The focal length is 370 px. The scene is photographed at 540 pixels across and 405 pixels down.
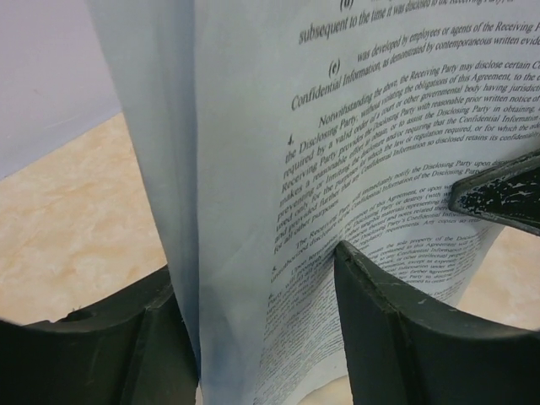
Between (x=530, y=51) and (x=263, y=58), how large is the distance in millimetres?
112

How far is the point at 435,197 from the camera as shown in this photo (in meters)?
0.16

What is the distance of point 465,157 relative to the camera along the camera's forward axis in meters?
0.15

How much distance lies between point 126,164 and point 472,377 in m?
0.44

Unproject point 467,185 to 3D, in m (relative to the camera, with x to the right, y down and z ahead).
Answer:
(0.087, -0.008, 0.160)

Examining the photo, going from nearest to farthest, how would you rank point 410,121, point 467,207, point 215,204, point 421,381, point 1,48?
point 421,381, point 215,204, point 410,121, point 467,207, point 1,48

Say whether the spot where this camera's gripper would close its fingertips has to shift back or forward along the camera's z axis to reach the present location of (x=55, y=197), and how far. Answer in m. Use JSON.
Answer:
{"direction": "forward", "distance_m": 0.242}

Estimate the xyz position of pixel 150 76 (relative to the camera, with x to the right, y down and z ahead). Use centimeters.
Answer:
(-2.1, -2.2, 6.4)

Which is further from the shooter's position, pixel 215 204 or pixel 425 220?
pixel 425 220

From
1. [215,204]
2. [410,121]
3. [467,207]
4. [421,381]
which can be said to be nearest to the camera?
[421,381]

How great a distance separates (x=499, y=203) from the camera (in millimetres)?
160

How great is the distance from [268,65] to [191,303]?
0.207 feet

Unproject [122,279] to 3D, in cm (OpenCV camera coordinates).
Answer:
(-13.2, 6.9, 32.6)

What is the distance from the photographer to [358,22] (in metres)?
0.09

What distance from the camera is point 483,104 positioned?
0.14 metres

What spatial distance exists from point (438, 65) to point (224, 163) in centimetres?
8.4

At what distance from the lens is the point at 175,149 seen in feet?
0.24

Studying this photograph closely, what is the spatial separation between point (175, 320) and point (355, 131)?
0.07 metres

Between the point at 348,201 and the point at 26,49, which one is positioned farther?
the point at 26,49

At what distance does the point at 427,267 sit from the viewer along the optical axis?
0.19 m

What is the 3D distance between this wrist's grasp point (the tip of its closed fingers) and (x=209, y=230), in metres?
0.06

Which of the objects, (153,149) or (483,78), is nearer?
(153,149)

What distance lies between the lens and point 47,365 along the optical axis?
4.7 cm

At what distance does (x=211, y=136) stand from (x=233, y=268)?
4.0 centimetres

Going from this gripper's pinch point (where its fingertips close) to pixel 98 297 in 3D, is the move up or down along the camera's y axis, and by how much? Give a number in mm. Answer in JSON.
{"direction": "down", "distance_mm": 62}

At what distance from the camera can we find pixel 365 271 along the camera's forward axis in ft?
0.35

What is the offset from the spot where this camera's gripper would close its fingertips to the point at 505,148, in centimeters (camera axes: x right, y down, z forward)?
(10.2, -4.3, 0.8)
